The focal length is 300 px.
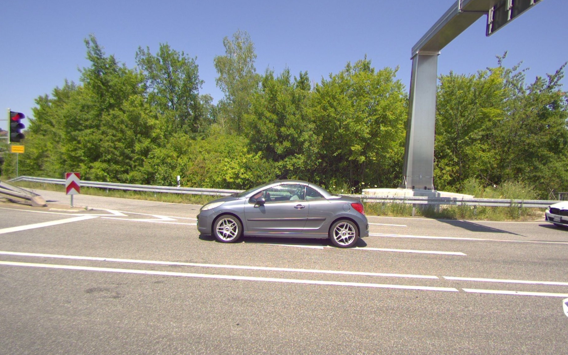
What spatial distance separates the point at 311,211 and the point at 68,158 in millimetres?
21213

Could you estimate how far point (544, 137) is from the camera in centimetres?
2206

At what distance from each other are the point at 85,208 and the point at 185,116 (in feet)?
48.5

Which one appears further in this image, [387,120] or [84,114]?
[84,114]

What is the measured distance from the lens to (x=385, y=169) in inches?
849

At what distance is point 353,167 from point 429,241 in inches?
587

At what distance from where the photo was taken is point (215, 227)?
659cm

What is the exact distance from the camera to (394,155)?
20.9 metres

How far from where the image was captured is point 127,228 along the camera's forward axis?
26.3 ft

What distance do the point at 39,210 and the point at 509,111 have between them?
2429cm

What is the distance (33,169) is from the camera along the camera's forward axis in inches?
1148

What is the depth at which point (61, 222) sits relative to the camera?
8460mm

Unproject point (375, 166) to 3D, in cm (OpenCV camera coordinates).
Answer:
(621, -71, 2063)

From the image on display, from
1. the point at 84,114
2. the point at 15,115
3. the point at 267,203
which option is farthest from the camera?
the point at 84,114

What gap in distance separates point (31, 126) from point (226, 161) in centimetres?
2734

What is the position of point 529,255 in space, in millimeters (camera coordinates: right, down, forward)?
(5131, 1564, 6363)

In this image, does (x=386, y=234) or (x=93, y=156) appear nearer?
(x=386, y=234)

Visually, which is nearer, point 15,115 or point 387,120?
point 15,115

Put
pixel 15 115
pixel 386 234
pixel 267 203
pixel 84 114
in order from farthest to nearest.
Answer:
pixel 84 114, pixel 15 115, pixel 386 234, pixel 267 203

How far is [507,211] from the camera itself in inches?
529

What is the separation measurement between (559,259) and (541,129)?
15490mm

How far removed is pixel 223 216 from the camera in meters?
6.68

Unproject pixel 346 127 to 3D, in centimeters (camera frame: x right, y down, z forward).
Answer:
(373, -285, 1825)
